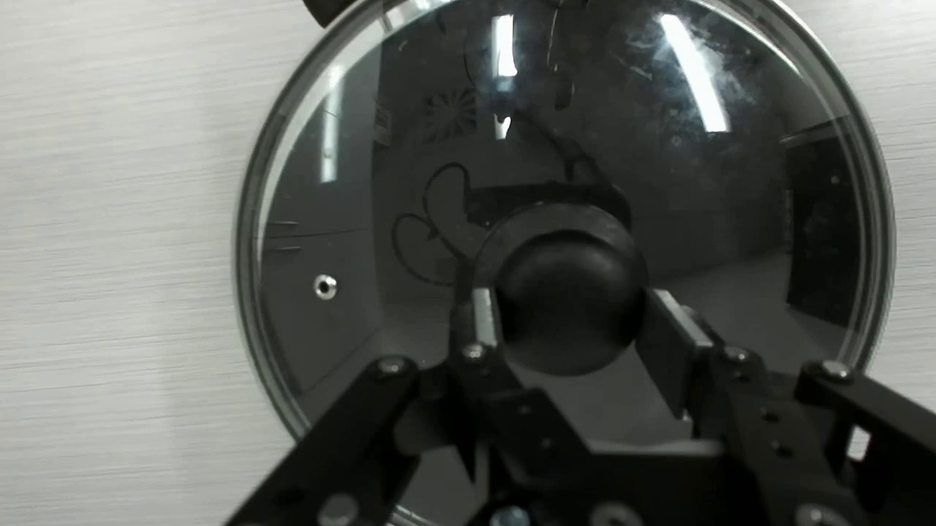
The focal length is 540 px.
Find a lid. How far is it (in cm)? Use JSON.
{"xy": [469, 108], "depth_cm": 20.1}
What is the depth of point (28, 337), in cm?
35.2
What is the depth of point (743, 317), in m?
0.209
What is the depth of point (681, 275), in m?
0.208
